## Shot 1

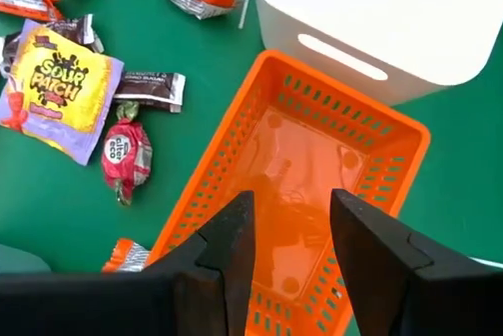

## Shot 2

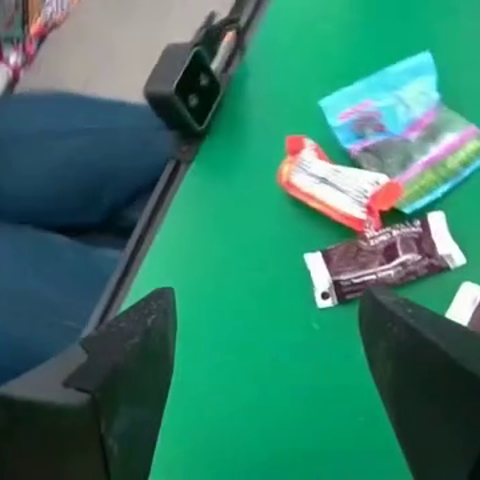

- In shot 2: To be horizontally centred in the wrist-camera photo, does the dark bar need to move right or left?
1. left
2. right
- 1. left
